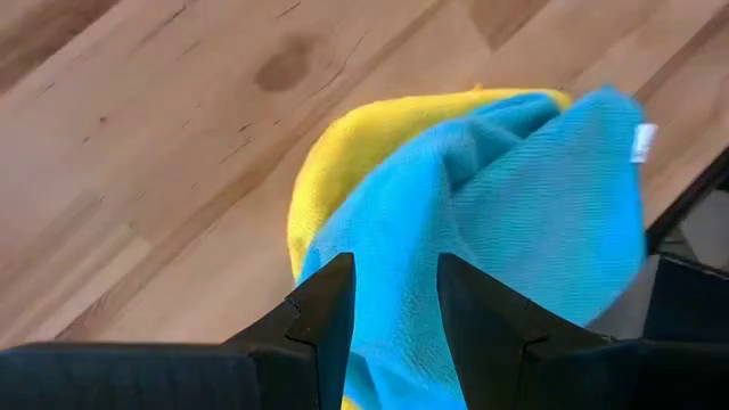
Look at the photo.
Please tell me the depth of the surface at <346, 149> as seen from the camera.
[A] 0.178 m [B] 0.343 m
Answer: A
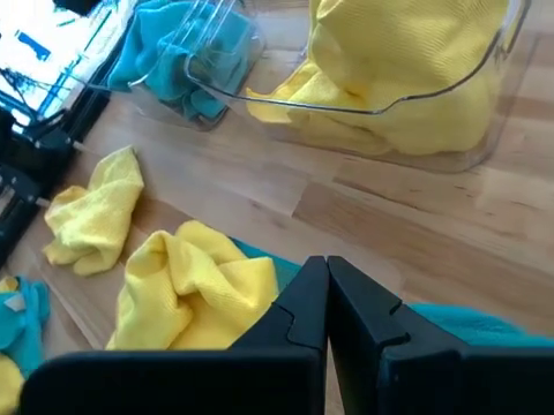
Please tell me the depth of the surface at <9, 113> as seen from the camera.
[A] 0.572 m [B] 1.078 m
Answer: A
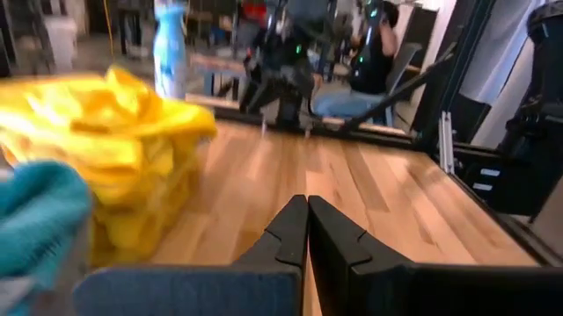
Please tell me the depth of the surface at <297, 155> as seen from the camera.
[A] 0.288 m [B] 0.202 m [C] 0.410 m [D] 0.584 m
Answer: D
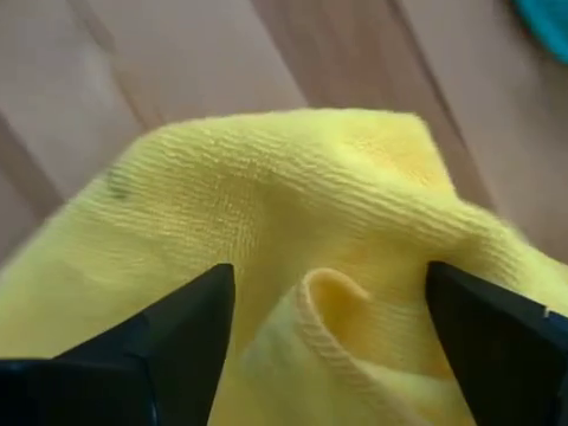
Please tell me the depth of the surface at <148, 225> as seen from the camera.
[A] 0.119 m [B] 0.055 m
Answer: A
